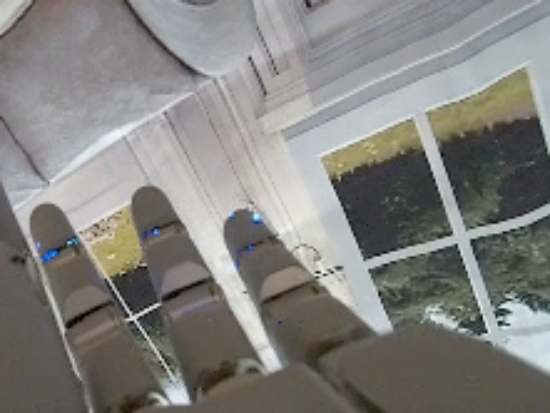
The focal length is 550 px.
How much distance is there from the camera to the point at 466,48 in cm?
56.6

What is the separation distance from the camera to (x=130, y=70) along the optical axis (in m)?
0.56

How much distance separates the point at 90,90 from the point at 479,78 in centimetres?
34.1

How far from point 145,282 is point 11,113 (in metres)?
0.24

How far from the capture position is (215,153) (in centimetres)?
60.4

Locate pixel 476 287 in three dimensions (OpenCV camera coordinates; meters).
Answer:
(0.187, 0.079, 0.671)

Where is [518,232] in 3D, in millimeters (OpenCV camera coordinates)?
(210, 27, 643)

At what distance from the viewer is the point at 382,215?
25.04 inches

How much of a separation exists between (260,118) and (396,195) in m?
0.15

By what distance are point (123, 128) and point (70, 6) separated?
12.4cm

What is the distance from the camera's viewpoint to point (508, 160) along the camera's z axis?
613 millimetres

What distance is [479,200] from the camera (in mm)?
629

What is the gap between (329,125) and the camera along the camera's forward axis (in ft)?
1.95

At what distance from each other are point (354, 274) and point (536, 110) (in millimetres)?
202

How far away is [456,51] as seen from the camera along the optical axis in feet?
1.85

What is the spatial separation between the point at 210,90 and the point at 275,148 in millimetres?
84

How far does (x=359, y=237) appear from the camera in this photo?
64.8 cm

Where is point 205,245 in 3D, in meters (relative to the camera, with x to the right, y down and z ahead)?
(-0.079, 0.040, 0.656)
